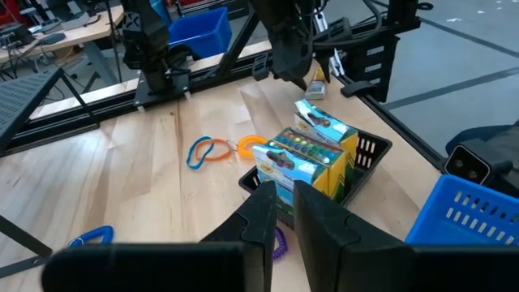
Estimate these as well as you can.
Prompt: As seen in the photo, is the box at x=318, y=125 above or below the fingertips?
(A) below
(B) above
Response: B

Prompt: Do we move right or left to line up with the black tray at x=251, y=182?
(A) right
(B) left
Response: B

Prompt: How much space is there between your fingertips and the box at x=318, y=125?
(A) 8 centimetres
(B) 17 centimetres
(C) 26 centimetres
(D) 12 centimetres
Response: B

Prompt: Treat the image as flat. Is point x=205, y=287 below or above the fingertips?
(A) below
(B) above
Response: A

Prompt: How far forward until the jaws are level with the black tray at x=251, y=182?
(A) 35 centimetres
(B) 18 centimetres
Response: B

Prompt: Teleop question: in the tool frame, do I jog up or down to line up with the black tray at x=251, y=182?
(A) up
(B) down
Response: B

